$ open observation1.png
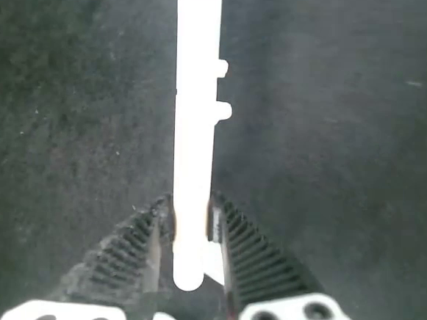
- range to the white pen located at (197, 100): 11.2 cm
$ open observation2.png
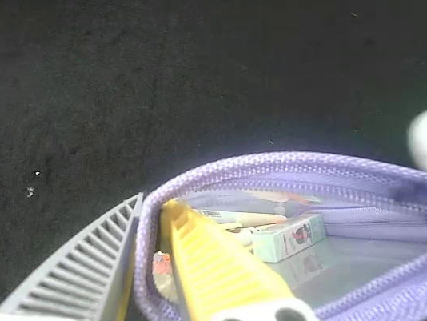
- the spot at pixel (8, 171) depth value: 28.8 cm
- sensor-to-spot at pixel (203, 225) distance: 11.5 cm
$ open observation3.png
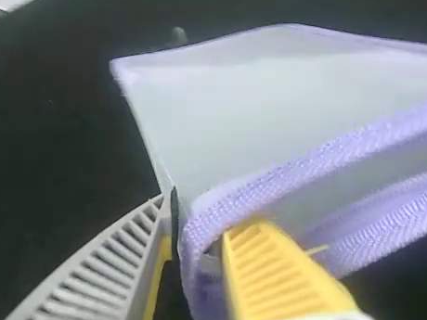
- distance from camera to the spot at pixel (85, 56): 35.9 cm
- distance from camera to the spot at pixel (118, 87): 33.0 cm
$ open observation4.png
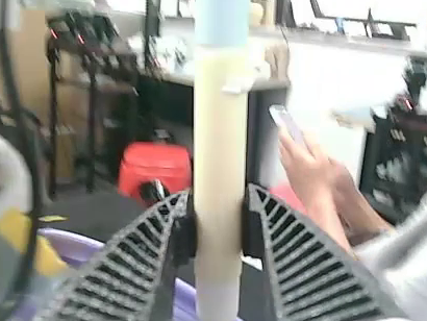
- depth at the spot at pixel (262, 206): 11.6 cm
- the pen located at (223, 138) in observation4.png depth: 11.5 cm
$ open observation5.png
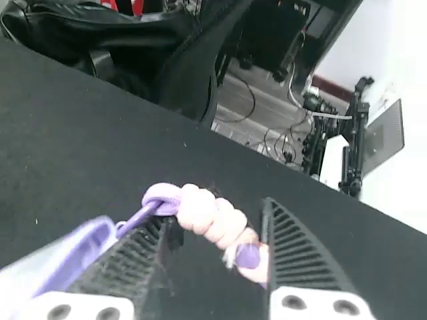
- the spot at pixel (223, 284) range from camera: 31.4 cm
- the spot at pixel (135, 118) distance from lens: 39.5 cm
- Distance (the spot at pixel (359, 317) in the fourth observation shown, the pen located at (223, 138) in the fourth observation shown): 5.1 cm
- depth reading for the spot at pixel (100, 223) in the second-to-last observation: 69.1 cm
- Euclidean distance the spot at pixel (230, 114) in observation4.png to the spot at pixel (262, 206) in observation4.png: 2.4 cm
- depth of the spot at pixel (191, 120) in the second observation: 30.6 cm
